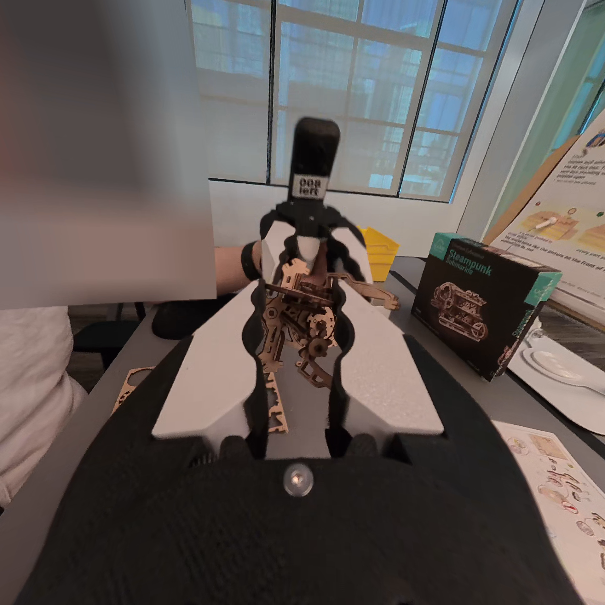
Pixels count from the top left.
the point at <553, 416> depth from viewpoint ... 33.1 cm
the point at <461, 43> z-depth ... 246.9 cm
the point at <592, 372>/the point at <322, 250> farther from lens ... The point at <592, 372>
farther of the point at <569, 76> and the point at <594, 146> ... The point at <569, 76>
true distance the point at <569, 76> to the point at <322, 250> ... 386.4 cm
